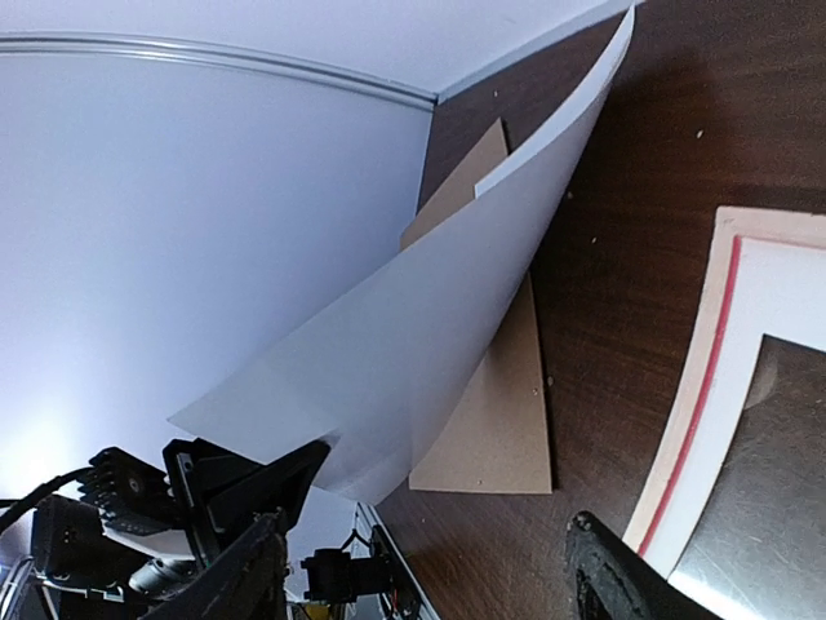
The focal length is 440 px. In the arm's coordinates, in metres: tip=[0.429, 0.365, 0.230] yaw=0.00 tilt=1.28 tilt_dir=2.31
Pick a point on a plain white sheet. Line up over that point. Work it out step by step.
Plain white sheet: pixel (371, 377)
Going straight down, the gripper lands at: (779, 460)
Error right in the image ≈ -0.109 m
Error up in the image ≈ 0.064 m
Image right, in the arm's axes = (cos(yaw), sin(yaw)) = (cos(0.00), sin(0.00)) = (1.000, 0.000)
Image up, in the arm's axes = (-sin(yaw), cos(yaw)) = (0.000, 1.000)
Move = error right × image right + error up × image up = -0.109 × (1.000, 0.000) + 0.064 × (0.000, 1.000) = (-0.109, 0.064) m
New position = tip + move = (0.429, 0.365) + (-0.109, 0.064) = (0.320, 0.429) m
Distance to move = √((-0.109)² + 0.064²) = 0.126 m
Lined up already (within 0.02 m)? 0.126 ≥ 0.02, so no
